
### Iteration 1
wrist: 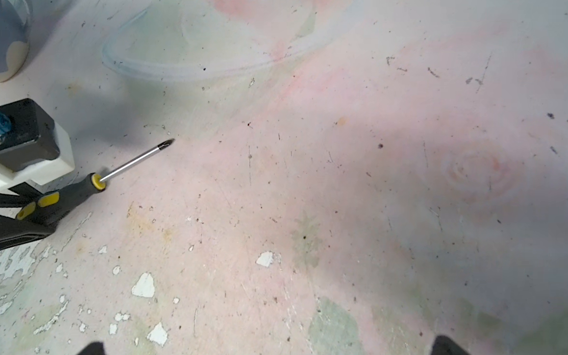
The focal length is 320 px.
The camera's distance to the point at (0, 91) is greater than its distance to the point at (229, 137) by 12.3 centimetres.

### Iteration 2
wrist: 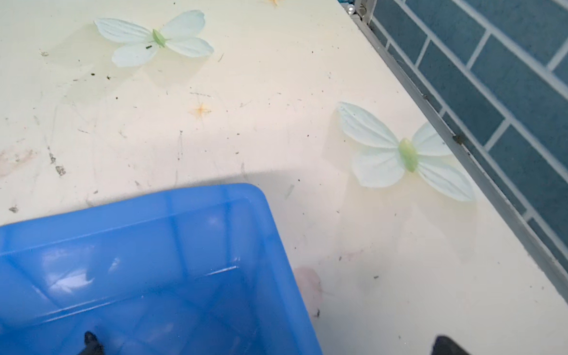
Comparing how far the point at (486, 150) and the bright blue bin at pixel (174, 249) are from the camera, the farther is the point at (486, 150).
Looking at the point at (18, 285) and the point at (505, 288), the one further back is the point at (505, 288).
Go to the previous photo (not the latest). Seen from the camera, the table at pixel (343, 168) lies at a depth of 22.9 centimetres.
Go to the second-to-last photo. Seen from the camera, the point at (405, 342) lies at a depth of 19.0 centimetres.

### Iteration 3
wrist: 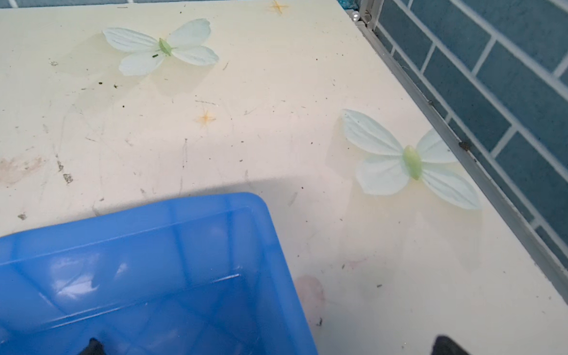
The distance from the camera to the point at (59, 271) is 12.5 centimetres.
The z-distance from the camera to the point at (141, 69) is 28.1 centimetres.
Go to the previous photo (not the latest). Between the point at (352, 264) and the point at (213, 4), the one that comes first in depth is the point at (352, 264).
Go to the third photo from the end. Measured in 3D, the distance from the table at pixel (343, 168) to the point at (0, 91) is 44.3 centimetres.
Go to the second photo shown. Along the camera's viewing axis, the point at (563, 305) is 19.4 centimetres out.
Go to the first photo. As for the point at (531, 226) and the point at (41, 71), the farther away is the point at (41, 71).
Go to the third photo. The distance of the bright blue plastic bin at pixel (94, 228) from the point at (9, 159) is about 14.4 centimetres.
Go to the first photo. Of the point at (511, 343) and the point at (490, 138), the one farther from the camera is the point at (490, 138).
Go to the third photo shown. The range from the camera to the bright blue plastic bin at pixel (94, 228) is 12.3 centimetres.
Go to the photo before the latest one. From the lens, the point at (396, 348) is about 16.7 centimetres away.
